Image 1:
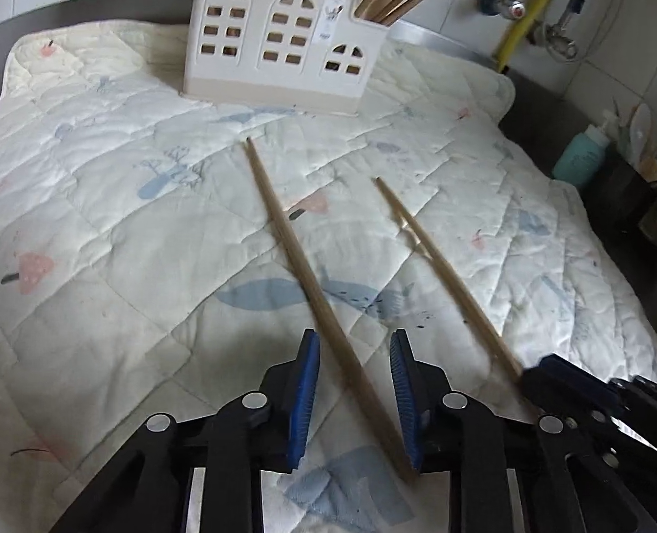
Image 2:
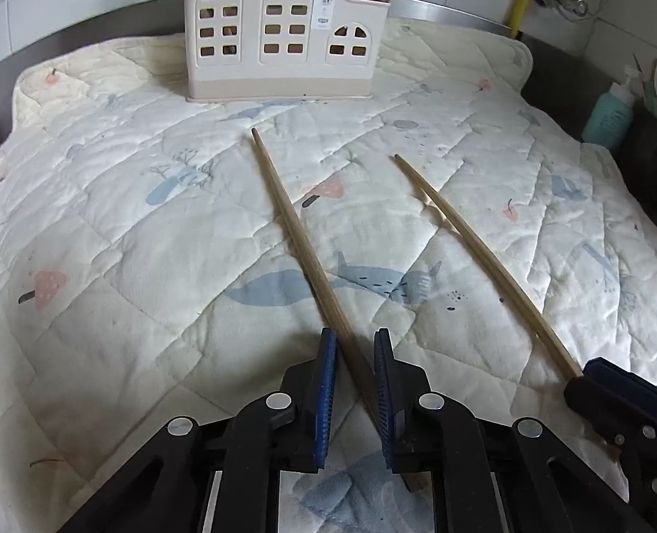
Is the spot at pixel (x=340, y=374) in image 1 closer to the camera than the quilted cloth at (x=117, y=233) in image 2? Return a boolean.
True
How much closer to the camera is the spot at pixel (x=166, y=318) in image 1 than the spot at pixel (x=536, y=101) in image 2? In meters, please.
0.299 m
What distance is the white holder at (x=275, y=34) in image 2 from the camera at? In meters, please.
Approx. 0.231 m
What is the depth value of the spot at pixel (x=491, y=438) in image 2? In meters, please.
Approx. 0.064 m
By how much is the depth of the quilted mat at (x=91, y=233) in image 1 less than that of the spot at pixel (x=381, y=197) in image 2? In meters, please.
0.045 m
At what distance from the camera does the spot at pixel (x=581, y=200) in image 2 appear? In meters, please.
Approx. 0.218 m
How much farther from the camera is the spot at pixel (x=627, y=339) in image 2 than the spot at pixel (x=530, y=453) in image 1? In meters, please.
0.071 m
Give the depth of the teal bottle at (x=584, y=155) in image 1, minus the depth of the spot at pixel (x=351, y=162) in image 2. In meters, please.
0.155 m
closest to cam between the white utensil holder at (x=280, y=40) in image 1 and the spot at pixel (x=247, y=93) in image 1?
The white utensil holder at (x=280, y=40) in image 1
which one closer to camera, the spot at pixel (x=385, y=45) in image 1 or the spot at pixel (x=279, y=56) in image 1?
The spot at pixel (x=279, y=56) in image 1
